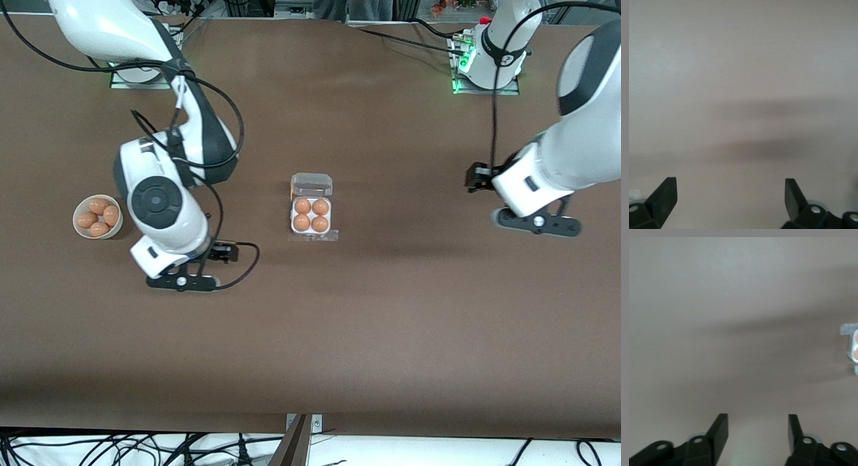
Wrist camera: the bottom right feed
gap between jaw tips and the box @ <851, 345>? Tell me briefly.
approx 41.4cm
